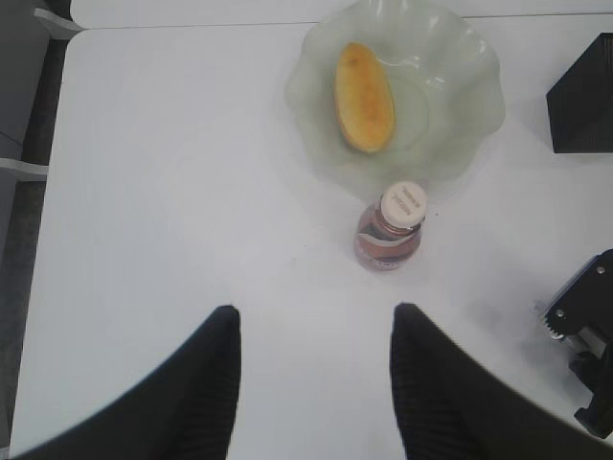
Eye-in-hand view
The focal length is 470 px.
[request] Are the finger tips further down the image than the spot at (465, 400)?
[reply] No.
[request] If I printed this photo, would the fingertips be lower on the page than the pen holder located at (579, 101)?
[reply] Yes.
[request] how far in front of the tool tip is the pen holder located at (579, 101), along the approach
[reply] About 14.4 inches.
